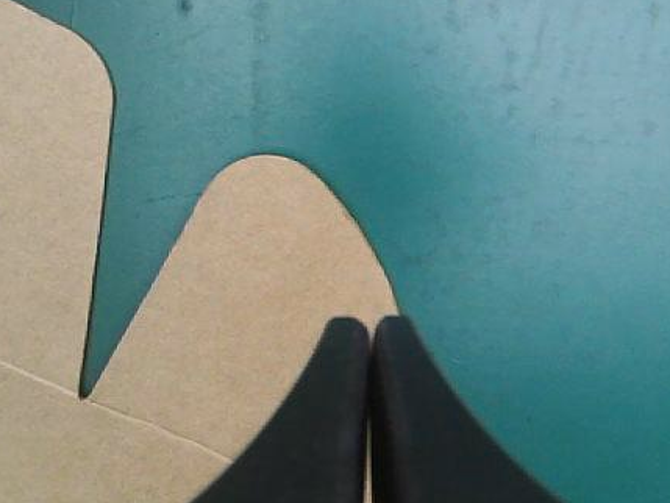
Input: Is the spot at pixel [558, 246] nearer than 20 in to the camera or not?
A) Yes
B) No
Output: A
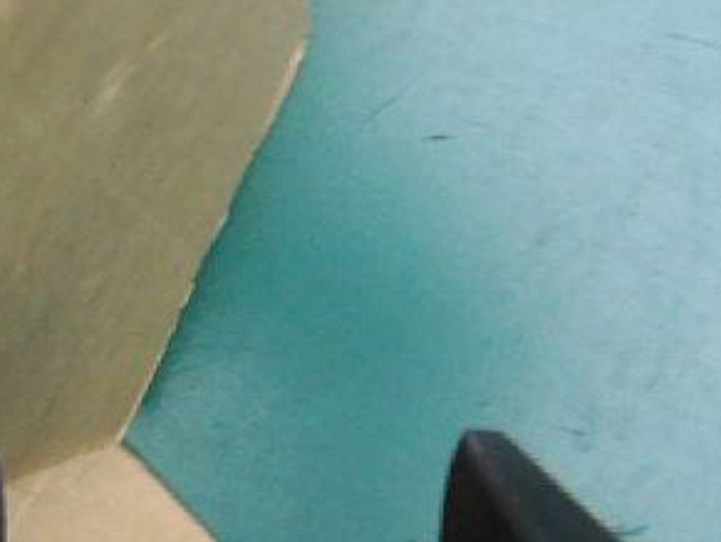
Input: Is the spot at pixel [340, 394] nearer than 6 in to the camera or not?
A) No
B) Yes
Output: A
